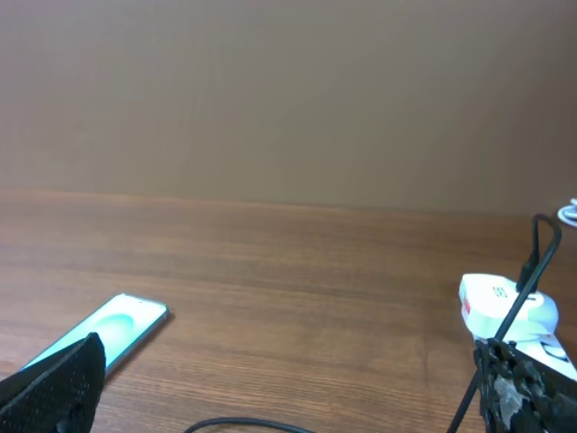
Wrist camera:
what's the forward distance to the phone located at column 124, row 320 from the fingertips along the approach axis
In centimetres, please. Leave out the unit. -> 22.6
How much lateral travel brings the tool tip in line with the phone located at column 124, row 320? In centimetres, please. Leave out the unit. Use signs: + is right. -> -16.4
